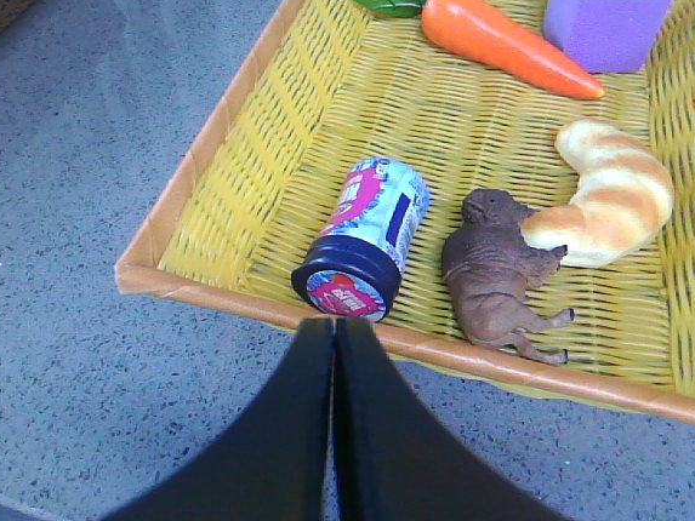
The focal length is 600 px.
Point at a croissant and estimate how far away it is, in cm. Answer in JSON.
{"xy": [605, 196], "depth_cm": 31.4}
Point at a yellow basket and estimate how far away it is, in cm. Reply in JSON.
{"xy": [228, 120], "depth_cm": 30.8}
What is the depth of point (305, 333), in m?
0.10
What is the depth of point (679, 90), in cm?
39.7
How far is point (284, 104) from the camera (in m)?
0.36
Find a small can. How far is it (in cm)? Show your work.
Location: (364, 239)
Edges: (330, 219), (405, 261)
Size in pixels = √((405 − 330)² + (261 − 219)²) = 86 px
Physical size ≈ 4.2 cm
Depth = focal length × physical size / size in pixels = 600 × 4.2 / 86 = 29.3 cm
